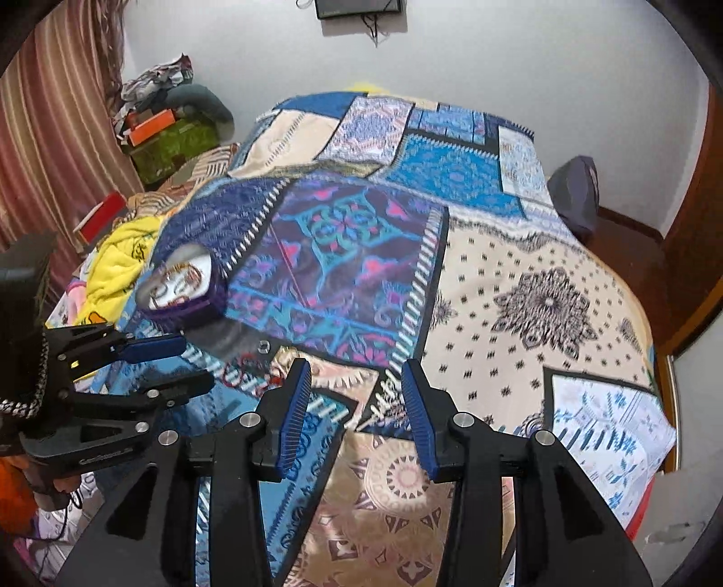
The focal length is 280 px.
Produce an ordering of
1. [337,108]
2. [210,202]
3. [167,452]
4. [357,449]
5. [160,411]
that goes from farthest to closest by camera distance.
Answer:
1. [337,108]
2. [210,202]
3. [357,449]
4. [160,411]
5. [167,452]

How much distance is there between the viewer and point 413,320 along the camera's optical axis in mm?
240

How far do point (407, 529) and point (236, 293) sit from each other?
0.250 meters

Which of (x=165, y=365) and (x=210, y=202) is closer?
(x=165, y=365)

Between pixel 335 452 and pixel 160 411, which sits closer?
pixel 160 411

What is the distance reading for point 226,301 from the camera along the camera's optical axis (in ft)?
0.839

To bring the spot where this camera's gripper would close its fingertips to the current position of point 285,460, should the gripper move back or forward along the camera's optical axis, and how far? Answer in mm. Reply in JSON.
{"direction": "back", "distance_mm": 64}

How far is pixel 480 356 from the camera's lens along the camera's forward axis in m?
0.189

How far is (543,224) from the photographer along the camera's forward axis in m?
0.374

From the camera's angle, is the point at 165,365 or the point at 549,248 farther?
the point at 549,248

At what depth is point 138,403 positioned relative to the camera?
0.369 feet

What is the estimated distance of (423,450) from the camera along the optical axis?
7.6 centimetres

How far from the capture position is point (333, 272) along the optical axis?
0.268m

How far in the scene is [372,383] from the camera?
20.5 cm

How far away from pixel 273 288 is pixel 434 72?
137.0cm

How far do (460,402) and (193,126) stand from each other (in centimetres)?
186.1

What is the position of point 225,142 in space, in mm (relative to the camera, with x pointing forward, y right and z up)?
(1555, -869, 1071)

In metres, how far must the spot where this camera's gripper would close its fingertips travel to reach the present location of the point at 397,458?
0.078

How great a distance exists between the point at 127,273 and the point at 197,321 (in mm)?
372

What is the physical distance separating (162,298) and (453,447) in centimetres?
28.2

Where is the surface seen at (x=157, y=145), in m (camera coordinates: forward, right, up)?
(1.116, -1.103, 0.870)

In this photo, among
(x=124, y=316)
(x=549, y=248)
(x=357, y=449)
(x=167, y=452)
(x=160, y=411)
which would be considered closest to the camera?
(x=167, y=452)

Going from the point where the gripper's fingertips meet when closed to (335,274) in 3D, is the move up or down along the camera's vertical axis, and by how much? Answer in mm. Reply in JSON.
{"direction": "up", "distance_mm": 60}

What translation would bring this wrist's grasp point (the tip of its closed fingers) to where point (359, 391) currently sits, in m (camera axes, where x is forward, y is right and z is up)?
(0.072, 0.005, -0.033)

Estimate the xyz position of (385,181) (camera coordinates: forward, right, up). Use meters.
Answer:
(0.408, 0.052, 0.183)

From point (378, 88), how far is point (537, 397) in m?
1.495

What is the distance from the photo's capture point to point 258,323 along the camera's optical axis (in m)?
0.243
